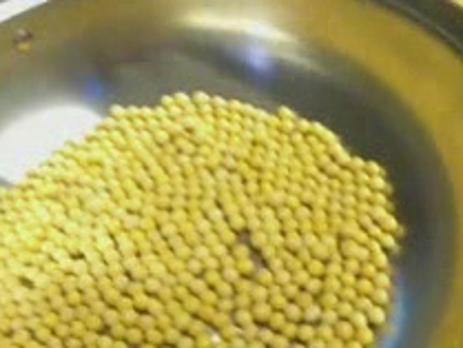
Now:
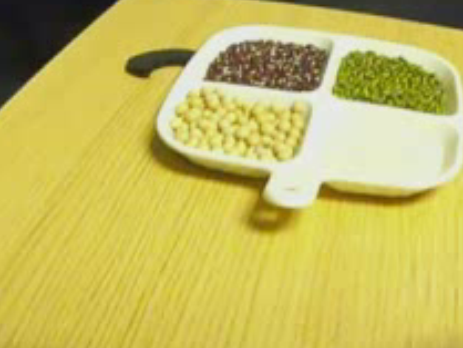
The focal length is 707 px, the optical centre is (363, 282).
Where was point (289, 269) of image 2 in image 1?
out of view
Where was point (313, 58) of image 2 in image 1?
out of view
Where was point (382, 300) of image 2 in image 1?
out of view
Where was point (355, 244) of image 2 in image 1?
out of view
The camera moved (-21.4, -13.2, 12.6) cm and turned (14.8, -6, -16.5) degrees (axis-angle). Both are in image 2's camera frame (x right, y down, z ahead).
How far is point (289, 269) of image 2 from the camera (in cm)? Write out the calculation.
Same point in image 1: out of view, so can't triangulate
Depth by eye ≈ 29.8 cm
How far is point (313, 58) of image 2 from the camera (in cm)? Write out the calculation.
Same point in image 1: out of view, so can't triangulate
Depth by eye ≈ 41.2 cm
